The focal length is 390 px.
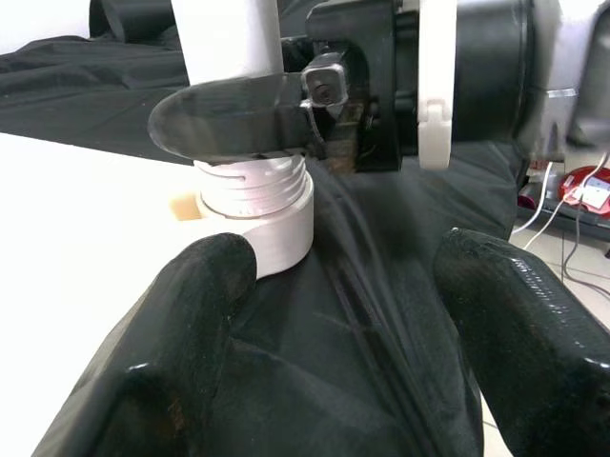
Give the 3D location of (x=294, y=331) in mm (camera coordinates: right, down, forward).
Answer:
(-5, 39, 147)

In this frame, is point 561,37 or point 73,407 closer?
point 73,407

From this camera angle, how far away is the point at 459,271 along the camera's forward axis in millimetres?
86

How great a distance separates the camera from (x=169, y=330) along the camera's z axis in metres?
0.060

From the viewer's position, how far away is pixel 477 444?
115mm

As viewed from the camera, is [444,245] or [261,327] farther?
[261,327]

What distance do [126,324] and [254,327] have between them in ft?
0.301

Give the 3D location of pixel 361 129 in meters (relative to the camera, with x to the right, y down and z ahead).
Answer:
(0.016, -0.030, 0.115)

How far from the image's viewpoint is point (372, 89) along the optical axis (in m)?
0.111

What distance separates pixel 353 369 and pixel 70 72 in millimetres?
393

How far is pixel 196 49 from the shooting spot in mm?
117

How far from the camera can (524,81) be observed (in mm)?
104

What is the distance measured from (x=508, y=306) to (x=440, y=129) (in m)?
0.059

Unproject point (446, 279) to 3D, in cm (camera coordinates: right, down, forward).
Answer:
(3.3, 1.2, 9.4)

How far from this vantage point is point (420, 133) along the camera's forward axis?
11.0cm

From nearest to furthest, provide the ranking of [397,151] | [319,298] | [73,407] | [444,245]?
1. [73,407]
2. [444,245]
3. [397,151]
4. [319,298]

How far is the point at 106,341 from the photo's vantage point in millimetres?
61

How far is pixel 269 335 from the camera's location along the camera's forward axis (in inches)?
5.79

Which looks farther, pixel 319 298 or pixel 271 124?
pixel 319 298

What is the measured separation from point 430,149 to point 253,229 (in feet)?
0.230

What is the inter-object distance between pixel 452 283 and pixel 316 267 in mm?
87

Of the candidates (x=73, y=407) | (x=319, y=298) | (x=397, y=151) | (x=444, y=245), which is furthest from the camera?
(x=319, y=298)

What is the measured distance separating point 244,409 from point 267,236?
62 mm
